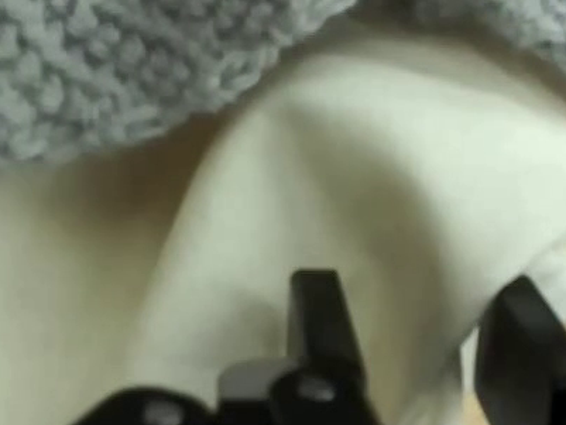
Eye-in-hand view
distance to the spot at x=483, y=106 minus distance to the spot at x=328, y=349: 0.05 meters
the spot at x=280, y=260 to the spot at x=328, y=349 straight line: 0.05 meters
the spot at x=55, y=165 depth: 0.20 meters
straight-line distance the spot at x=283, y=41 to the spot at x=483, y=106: 0.04 meters
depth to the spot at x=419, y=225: 0.18 meters
